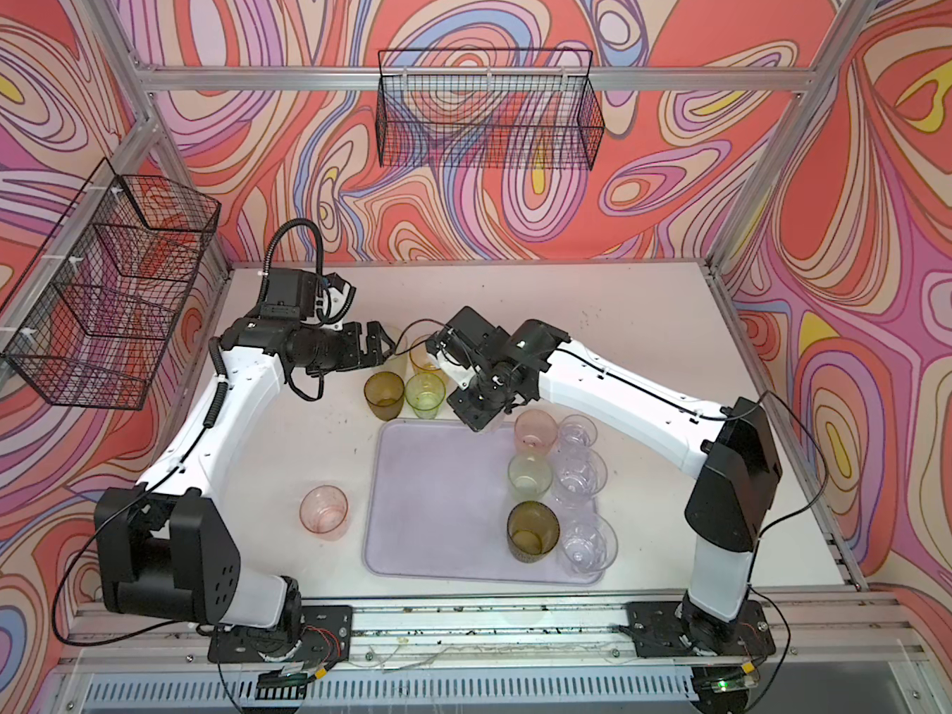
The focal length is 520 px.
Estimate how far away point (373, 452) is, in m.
0.929
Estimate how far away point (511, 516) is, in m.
0.773
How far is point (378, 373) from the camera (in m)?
0.945
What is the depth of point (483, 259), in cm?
126.7
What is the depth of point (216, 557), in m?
0.439
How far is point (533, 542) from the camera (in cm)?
83.4
